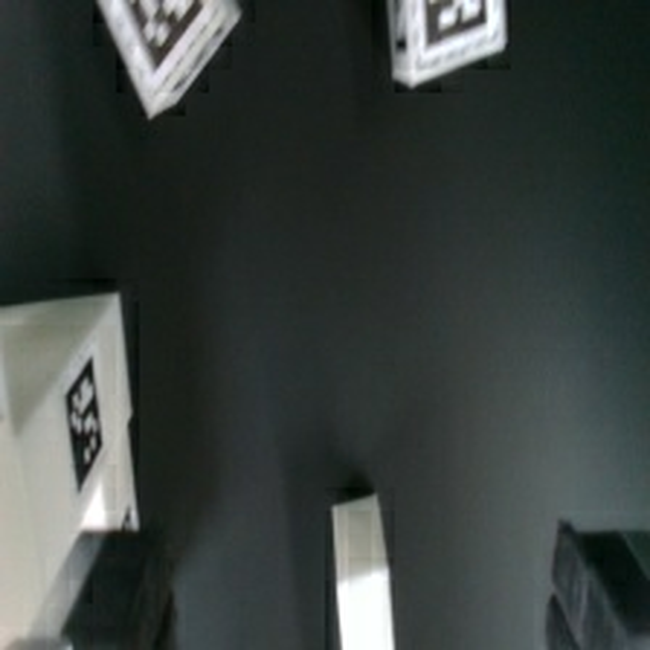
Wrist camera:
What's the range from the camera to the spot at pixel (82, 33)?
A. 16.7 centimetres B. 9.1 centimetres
A. 16.7 centimetres
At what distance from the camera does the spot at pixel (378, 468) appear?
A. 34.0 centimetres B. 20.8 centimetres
B. 20.8 centimetres
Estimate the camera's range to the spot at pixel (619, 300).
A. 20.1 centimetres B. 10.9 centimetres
A. 20.1 centimetres
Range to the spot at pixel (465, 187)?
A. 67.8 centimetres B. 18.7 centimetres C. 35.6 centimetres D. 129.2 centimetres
B. 18.7 centimetres
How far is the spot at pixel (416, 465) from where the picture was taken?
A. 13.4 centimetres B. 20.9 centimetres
B. 20.9 centimetres
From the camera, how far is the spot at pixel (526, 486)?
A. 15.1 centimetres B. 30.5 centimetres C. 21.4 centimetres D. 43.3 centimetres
C. 21.4 centimetres
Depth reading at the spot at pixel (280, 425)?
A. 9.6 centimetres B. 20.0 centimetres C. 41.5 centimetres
B. 20.0 centimetres
